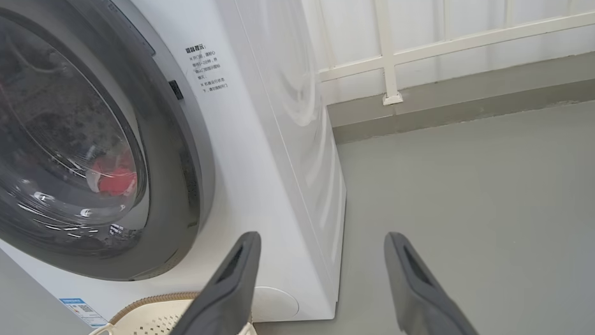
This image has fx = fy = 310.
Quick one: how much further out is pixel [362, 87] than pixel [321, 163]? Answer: Something like 0.761 m.
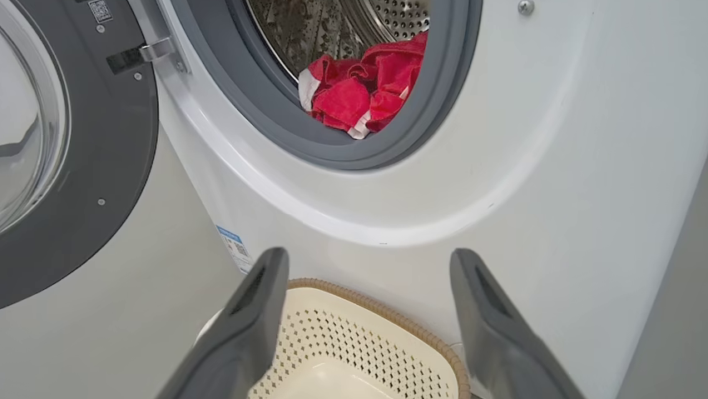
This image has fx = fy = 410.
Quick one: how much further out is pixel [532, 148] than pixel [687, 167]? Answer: Something like 0.056 m.
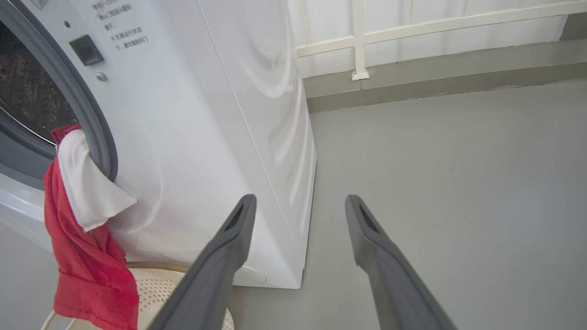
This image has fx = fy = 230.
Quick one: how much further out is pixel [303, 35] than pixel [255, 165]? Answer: Something like 0.764 m.
